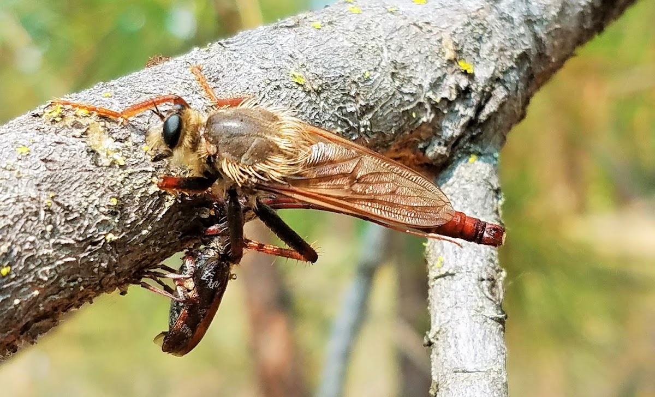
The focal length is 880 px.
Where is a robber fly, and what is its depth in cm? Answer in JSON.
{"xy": [291, 170], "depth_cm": 8.7}
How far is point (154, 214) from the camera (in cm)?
7.2
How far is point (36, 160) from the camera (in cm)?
6.7
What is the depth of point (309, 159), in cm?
8.7
